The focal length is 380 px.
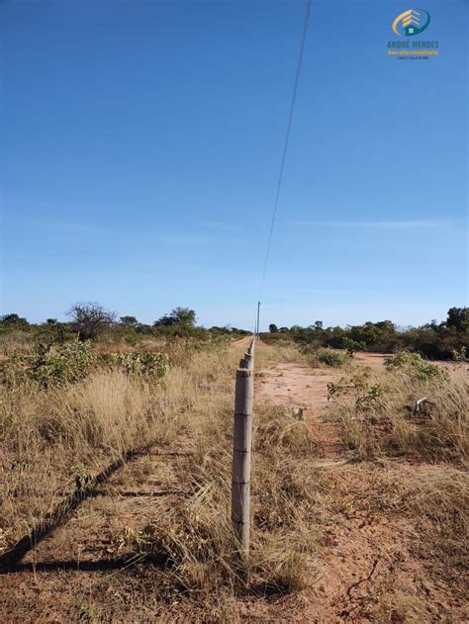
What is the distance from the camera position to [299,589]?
230 centimetres

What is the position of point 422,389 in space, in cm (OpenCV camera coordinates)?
(328, 134, 663)

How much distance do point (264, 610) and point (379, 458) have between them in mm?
2619

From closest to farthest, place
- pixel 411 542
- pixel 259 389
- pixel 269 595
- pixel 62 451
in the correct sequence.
pixel 269 595, pixel 411 542, pixel 62 451, pixel 259 389

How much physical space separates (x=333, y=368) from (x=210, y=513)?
12.7m

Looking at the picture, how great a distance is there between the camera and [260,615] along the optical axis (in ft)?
7.00

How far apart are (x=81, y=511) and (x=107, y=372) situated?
13.4ft

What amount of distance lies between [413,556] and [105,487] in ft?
8.54

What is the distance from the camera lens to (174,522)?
2.85 metres

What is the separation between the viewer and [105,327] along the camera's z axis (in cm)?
2322

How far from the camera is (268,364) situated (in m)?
15.5

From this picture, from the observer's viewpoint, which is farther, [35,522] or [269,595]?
[35,522]

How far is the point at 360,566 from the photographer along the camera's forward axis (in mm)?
2547

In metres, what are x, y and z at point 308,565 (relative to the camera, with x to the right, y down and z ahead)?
(0.47, 1.63, 2.45)

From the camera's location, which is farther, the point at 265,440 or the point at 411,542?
the point at 265,440

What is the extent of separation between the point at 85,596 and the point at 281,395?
21.7 ft

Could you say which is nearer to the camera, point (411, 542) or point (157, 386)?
point (411, 542)

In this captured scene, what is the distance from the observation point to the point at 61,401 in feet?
17.3

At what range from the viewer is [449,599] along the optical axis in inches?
89.2

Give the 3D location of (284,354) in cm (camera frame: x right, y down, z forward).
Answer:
(263, 224, 2002)

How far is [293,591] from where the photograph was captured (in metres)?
2.29

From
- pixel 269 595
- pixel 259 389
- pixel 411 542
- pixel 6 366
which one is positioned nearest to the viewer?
pixel 269 595

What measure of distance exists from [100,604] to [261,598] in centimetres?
94
